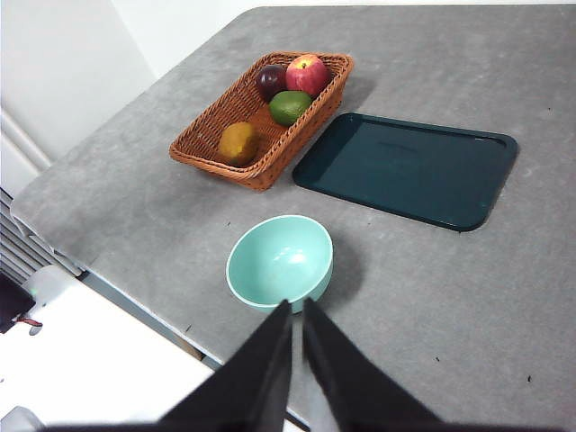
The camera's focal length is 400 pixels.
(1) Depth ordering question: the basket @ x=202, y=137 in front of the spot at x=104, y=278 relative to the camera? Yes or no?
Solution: No
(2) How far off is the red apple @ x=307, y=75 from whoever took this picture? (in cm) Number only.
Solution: 63.3
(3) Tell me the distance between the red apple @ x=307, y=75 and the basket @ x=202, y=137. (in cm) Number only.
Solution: 19.6
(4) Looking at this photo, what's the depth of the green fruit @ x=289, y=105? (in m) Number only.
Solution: 0.622
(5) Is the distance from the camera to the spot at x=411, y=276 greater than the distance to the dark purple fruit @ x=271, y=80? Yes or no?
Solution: No
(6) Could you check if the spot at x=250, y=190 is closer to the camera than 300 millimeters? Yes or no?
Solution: No
